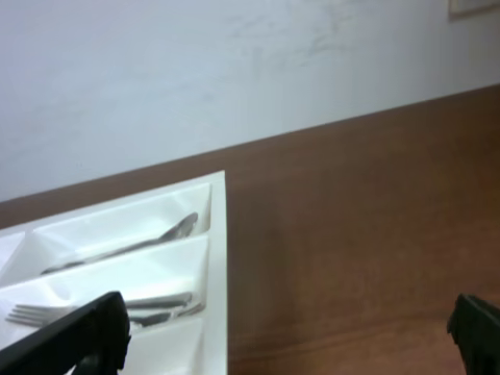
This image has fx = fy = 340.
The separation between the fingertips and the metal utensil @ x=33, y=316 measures 39.9 cm.
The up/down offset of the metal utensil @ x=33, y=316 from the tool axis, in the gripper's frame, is 20.8 cm down.
